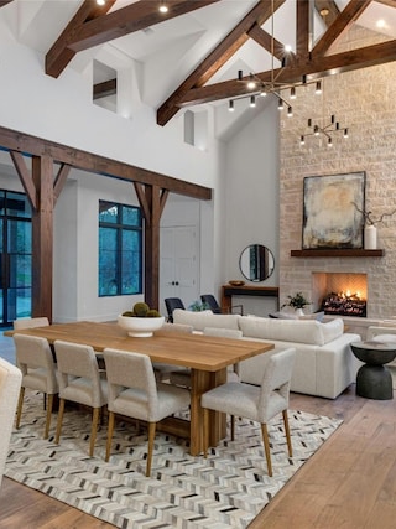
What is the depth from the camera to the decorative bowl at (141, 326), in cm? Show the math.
Edges: (118, 322), (164, 324)
Real size across the line of sight ≈ 36.7 cm
Size in the image = √((164 − 118)² + (324 − 322)²) = 46 px
Focal length ≈ 440 px
Distance = focal length × real size ÷ size in the image = 440 × 36.7 ÷ 46 = 351.0 cm
